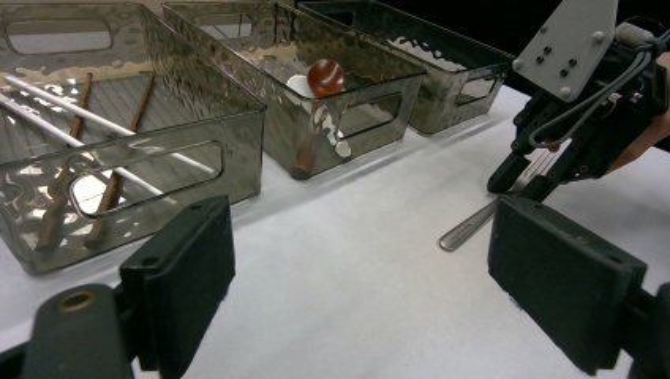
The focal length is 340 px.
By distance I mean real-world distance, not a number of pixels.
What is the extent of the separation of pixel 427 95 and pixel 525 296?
1.039 ft

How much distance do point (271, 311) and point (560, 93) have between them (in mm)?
245

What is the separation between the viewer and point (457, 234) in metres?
0.272

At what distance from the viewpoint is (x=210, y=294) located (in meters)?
0.083

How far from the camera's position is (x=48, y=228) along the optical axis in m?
0.178

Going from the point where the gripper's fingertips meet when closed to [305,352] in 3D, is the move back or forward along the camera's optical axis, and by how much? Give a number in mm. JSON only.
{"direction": "forward", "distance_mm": 71}

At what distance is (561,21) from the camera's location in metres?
0.231

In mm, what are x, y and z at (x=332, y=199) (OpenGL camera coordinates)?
(0, -9, -282)

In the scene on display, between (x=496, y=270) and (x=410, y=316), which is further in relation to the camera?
(x=410, y=316)

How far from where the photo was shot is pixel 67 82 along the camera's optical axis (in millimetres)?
357

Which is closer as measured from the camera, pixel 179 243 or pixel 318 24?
pixel 179 243

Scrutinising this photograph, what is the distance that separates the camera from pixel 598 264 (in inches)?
2.55

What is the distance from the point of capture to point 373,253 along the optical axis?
9.66 inches

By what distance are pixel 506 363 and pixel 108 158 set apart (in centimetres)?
24.7

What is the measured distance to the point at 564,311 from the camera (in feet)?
0.238

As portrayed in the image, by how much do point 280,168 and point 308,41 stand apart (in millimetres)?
255

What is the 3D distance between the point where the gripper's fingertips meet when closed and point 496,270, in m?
0.042

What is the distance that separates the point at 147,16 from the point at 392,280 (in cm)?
35.6

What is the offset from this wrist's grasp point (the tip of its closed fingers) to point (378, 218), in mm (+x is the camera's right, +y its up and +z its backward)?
(26, -17, -162)

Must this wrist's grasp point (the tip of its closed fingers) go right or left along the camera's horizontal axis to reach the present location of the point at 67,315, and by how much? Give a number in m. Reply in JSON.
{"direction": "left", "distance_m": 0.054}

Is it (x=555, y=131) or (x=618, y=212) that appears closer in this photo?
(x=555, y=131)

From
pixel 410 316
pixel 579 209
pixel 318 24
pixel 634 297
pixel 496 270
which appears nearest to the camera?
pixel 634 297

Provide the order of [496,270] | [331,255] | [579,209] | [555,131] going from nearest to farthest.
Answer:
[496,270] < [331,255] < [555,131] < [579,209]

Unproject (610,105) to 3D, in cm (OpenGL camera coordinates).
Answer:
(19.6, 5.9, -23.9)

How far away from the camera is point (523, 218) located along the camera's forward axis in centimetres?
8.3

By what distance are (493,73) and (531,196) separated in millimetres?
187

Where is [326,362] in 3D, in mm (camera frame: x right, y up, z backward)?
(-4, -92, -181)
